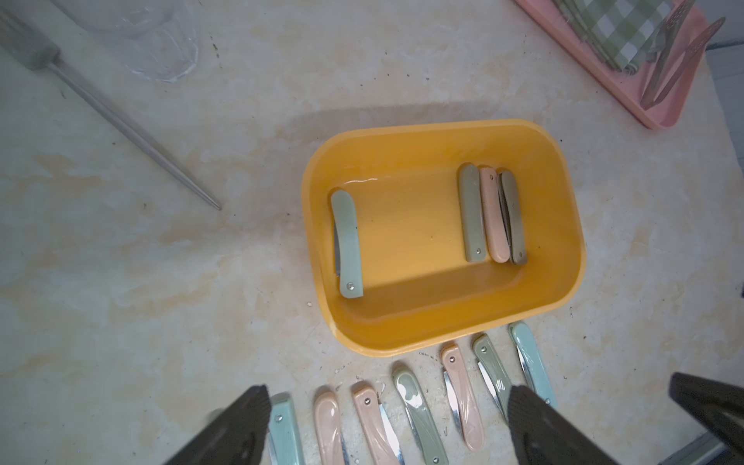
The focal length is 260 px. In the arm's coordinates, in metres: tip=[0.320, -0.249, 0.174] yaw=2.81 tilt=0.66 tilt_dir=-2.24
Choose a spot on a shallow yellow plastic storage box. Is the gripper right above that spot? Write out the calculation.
Shallow yellow plastic storage box: pixel (435, 297)
Spot straight below the gripper: (343, 335)
Error right in the picture ≈ 0.100 m
Error up in the picture ≈ 0.021 m
Picture right, in the arm's axes = (cos(yaw), sin(yaw)) = (cos(2.81), sin(2.81)) = (-0.946, 0.326)
Picture up, in the arm's axes = (-sin(yaw), cos(yaw)) = (-0.326, -0.946)
Move = error right × picture right + error up × picture up = 0.100 × (-0.946, 0.326) + 0.021 × (-0.326, -0.946) = (-0.101, 0.013) m
Goal = tip + move = (0.320, -0.249) + (-0.101, 0.013) = (0.219, -0.236) m
Distance to move = √((-0.101)² + 0.013²) = 0.102 m
Lined up (within 0.02 m)? 0.102 ≥ 0.02, so no
